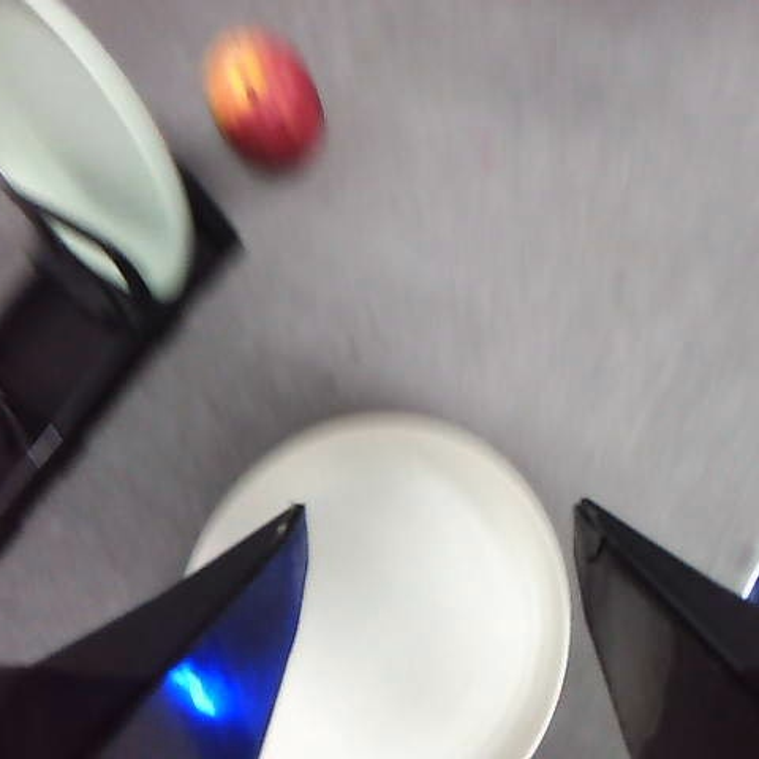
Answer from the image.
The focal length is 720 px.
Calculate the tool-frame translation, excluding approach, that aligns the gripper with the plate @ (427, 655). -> left 7mm, down 187mm
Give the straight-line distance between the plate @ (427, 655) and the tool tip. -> 259mm
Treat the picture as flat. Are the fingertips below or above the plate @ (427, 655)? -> above
